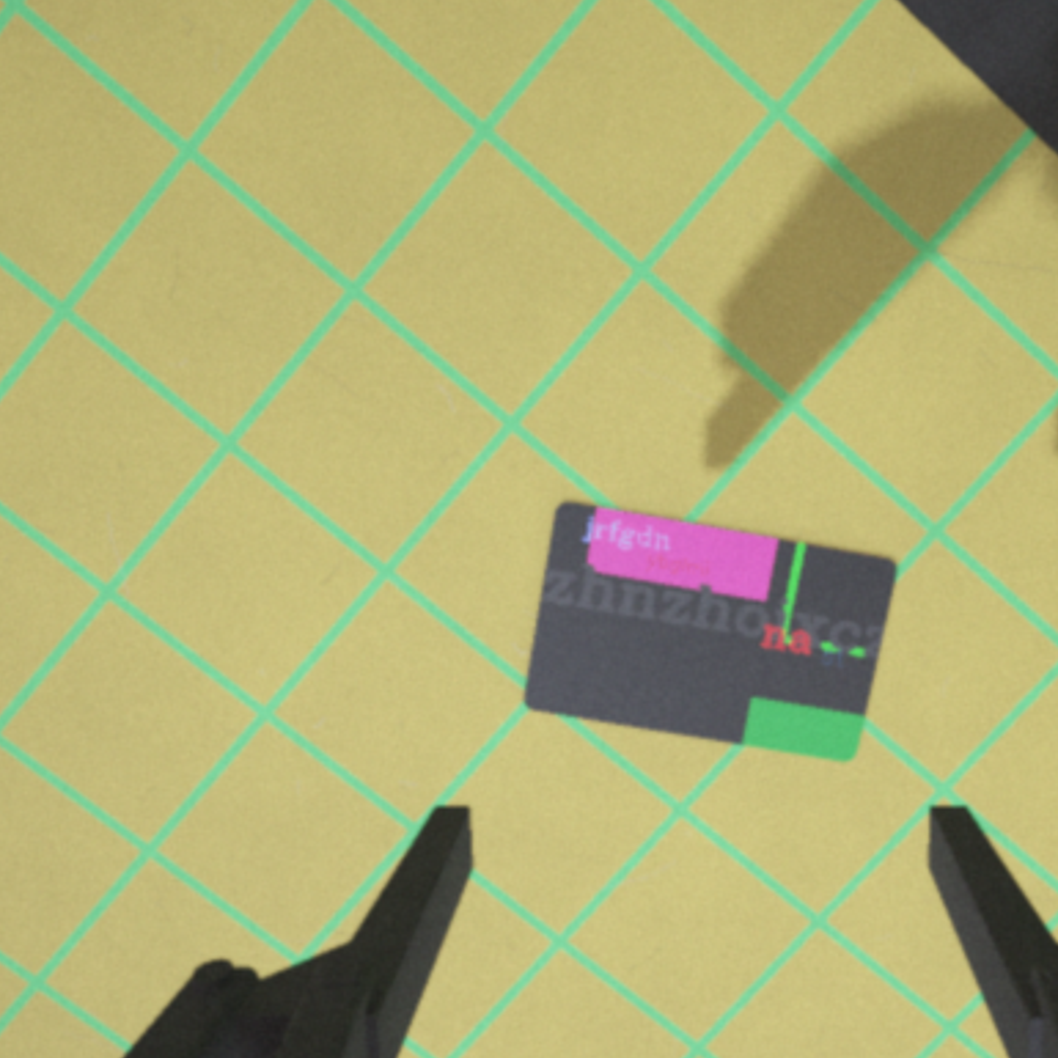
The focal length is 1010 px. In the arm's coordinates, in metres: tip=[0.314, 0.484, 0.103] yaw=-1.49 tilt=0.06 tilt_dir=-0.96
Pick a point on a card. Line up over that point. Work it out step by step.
Card: pixel (707, 633)
Spot straight below the gripper: (679, 661)
Offset right in the picture ≈ 0.007 m
Offset up in the picture ≈ 0.006 m
Picture right, in the arm's axes = (cos(yaw), sin(yaw)) = (cos(-1.49), sin(-1.49)) = (0.081, -0.997)
Picture up, in the arm's axes = (-sin(yaw), cos(yaw)) = (0.997, 0.081)
Move = offset right × picture right + offset up × picture up = 0.007 × (0.081, -0.997) + 0.006 × (0.997, 0.081) = (0.007, -0.006) m
Goal = tip + move = (0.314, 0.484) + (0.007, -0.006) = (0.321, 0.478) m
Distance to move = √(0.007² + (-0.006)²) = 0.009 m
Already lined up (within 0.02 m)? 0.009 < 0.02, so yes
